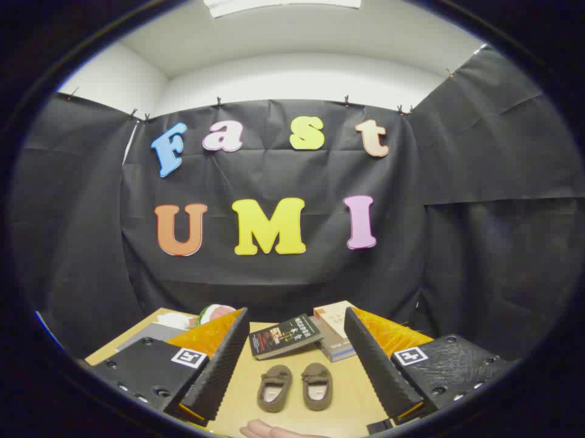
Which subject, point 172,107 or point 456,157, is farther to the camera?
point 172,107

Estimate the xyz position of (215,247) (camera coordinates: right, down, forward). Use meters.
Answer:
(-0.404, 0.171, 0.963)

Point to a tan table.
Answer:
(354, 401)

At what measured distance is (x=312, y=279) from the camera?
94.7cm

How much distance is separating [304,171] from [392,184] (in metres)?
0.519

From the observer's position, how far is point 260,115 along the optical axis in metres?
1.057

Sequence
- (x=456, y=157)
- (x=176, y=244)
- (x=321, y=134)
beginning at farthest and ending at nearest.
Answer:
(x=321, y=134)
(x=176, y=244)
(x=456, y=157)

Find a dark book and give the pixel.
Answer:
[284, 336]

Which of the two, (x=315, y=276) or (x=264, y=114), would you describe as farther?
(x=264, y=114)

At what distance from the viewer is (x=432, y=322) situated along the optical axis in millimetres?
757

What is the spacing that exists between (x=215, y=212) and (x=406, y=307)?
1308 millimetres

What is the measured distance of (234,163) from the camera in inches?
40.09

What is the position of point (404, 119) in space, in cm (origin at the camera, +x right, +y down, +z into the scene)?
(78.2, -82.0, 104.4)

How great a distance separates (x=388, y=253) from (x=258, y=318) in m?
0.820

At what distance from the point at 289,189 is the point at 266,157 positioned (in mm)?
252

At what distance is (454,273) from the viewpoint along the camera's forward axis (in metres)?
0.707

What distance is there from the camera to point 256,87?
3.524ft

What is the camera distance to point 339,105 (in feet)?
3.551

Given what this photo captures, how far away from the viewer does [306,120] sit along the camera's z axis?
106.4 centimetres
